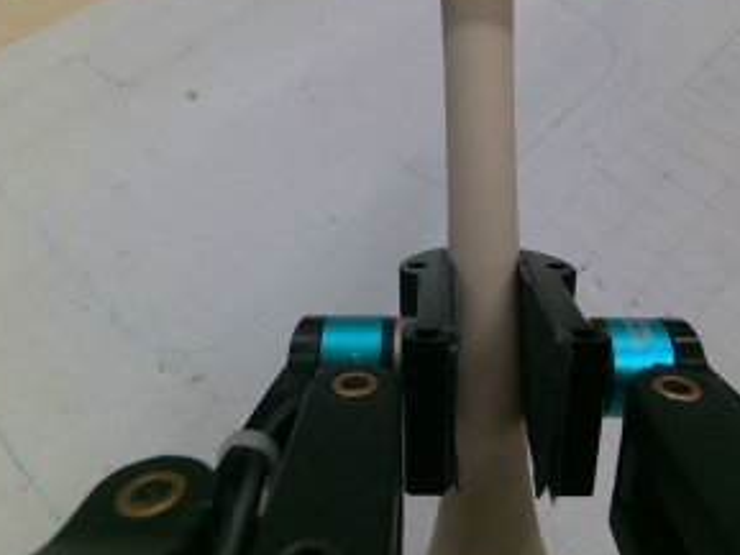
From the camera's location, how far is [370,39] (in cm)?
29.0

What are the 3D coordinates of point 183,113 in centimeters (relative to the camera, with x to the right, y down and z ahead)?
(-8.8, -7.8, 27.1)

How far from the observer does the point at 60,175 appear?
257 mm

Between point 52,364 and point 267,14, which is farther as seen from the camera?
point 267,14

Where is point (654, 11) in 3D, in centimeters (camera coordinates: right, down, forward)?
(16.0, -15.0, 29.4)

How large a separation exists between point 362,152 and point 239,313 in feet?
0.30

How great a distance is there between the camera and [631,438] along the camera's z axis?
0.225ft

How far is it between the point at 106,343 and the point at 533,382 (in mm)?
182

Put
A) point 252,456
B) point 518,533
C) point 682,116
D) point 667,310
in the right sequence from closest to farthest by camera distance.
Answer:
point 252,456 → point 518,533 → point 667,310 → point 682,116

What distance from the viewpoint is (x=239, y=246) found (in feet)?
0.78

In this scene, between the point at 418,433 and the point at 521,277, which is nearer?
the point at 418,433

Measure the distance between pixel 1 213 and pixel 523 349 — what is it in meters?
0.24

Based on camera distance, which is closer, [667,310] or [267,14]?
[667,310]

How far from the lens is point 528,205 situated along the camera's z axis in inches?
9.43

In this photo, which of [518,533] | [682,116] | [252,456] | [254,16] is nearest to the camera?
[252,456]

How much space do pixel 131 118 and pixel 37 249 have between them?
0.07 meters

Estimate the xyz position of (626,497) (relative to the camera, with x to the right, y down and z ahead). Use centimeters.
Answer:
(3.4, 2.9, 7.0)

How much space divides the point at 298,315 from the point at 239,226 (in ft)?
0.16

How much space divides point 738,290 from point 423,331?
20.0 centimetres

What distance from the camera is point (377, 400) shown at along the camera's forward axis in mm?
67

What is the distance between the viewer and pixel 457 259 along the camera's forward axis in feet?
0.34

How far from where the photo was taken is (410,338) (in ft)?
0.25

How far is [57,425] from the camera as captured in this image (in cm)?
20.6
